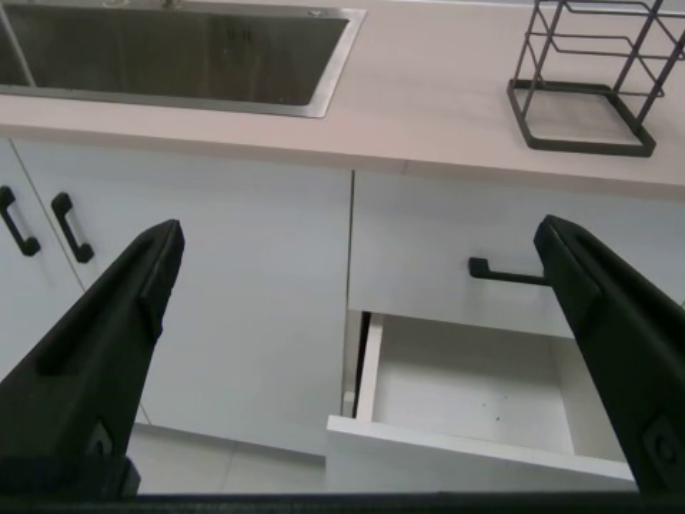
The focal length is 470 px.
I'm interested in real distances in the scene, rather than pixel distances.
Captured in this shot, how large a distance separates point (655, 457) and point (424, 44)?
27.05 inches

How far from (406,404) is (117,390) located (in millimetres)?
635

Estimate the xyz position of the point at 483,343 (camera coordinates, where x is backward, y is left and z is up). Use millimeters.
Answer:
(-766, -228, -141)

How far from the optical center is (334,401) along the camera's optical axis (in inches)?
28.73

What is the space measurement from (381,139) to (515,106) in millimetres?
159

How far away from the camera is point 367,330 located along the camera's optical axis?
2.155 ft

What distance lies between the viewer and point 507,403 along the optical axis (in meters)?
0.694

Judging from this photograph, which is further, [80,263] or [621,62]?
[621,62]

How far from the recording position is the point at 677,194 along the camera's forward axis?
0.412m

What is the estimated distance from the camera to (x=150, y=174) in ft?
1.618

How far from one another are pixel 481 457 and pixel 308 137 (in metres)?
0.360

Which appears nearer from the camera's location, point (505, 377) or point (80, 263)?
point (80, 263)

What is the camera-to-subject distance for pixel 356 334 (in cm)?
62.4

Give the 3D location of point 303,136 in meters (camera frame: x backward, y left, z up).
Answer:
(-0.453, 0.038, 0.116)

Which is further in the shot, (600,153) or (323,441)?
(323,441)

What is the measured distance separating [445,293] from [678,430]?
0.471 meters

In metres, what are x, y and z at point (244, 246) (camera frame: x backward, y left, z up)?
(-0.542, 0.114, 0.012)

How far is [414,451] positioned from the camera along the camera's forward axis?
18.85 inches

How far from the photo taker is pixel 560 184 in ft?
1.376

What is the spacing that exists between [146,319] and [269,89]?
2.632ft

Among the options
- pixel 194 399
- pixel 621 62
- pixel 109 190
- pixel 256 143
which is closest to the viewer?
pixel 256 143

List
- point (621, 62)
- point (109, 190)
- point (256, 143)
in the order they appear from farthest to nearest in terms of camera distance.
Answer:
point (621, 62) → point (109, 190) → point (256, 143)

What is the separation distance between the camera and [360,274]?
1.791 feet
